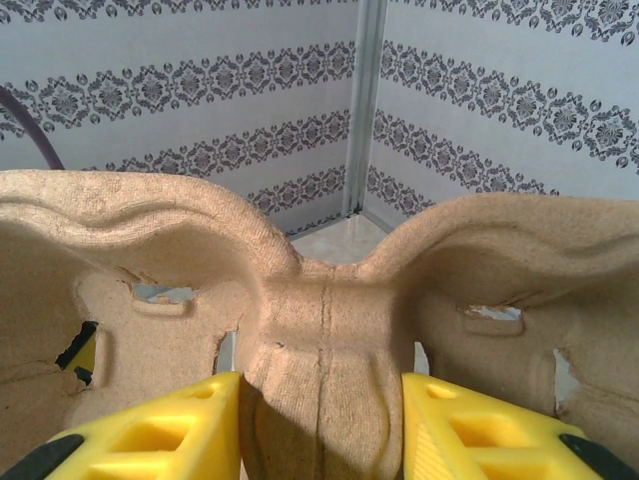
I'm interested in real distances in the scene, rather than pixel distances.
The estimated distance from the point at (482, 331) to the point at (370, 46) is 30.0 inches.
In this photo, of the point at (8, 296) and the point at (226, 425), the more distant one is the point at (8, 296).
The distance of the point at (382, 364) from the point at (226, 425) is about 1.4 inches.
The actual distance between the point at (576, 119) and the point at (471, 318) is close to 21.8 inches.
